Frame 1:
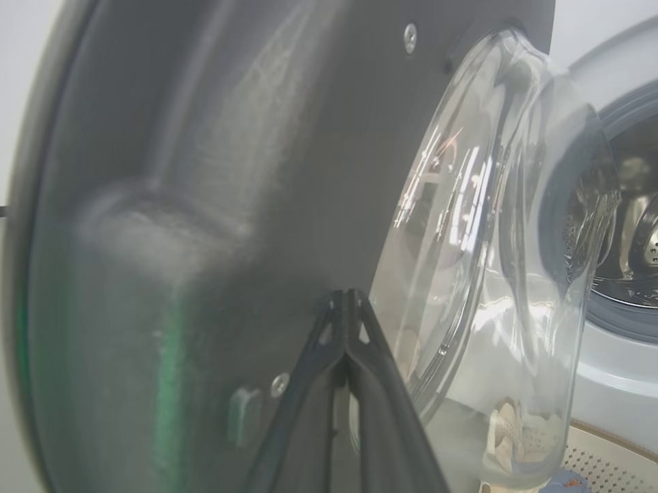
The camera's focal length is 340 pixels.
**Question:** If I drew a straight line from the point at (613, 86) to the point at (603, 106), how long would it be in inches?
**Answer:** 0.8

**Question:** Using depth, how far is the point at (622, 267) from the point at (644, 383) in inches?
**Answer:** 6.4

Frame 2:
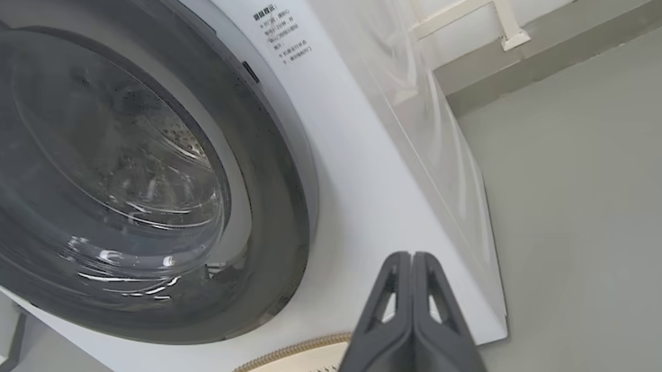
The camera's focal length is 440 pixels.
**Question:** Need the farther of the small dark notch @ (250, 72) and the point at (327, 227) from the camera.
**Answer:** point at (327, 227)

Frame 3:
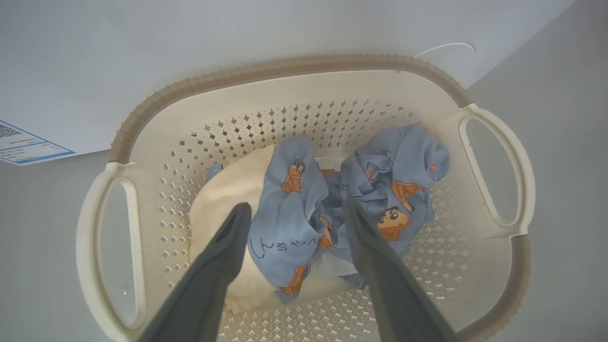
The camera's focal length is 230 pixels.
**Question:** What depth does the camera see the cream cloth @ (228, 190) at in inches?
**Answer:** 8.8

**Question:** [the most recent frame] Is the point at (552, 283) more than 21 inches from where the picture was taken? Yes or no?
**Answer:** No

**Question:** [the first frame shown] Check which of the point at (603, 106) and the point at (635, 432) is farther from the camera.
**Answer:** point at (635, 432)

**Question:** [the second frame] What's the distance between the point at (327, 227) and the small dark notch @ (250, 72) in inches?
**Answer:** 7.5

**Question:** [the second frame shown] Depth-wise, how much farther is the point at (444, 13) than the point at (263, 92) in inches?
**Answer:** 29.3

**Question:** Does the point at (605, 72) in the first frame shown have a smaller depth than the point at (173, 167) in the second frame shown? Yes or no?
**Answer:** Yes

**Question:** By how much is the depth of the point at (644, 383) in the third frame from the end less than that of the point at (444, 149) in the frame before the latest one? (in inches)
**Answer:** 7.4

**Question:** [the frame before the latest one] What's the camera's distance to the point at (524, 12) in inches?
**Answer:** 47.7

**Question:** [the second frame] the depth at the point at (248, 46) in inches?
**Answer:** 15.3

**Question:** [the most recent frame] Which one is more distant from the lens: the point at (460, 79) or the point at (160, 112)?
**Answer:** point at (460, 79)

